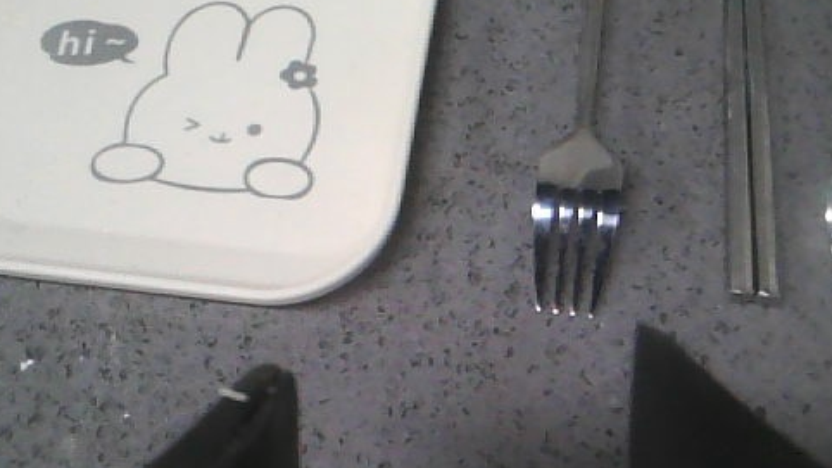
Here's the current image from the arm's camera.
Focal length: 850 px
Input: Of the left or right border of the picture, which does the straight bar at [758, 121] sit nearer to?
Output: Right.
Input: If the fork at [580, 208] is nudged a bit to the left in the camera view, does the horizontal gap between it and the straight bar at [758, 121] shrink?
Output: No.
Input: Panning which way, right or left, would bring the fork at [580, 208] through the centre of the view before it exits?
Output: Right.
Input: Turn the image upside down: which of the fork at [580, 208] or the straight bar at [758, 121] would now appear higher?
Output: The fork.
